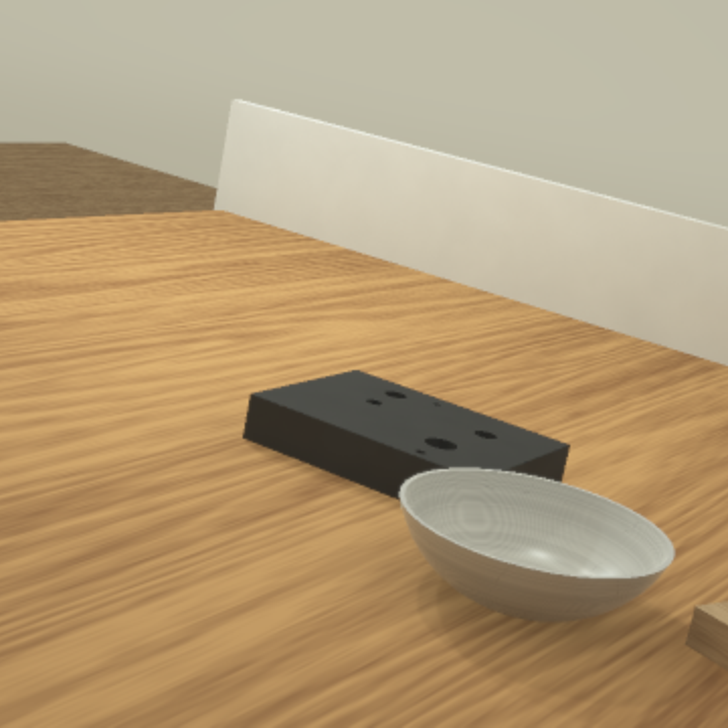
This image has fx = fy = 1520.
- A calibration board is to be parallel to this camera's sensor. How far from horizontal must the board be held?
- Roughly 75°
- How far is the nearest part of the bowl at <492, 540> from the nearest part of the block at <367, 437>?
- Roughly 2.2 centimetres
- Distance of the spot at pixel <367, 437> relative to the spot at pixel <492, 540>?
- Roughly 12.6 centimetres
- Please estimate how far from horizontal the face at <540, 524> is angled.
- Roughly 50°
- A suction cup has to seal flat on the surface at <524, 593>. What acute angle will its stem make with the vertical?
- Roughly 56°
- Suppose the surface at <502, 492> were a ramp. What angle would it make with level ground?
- Roughly 63°
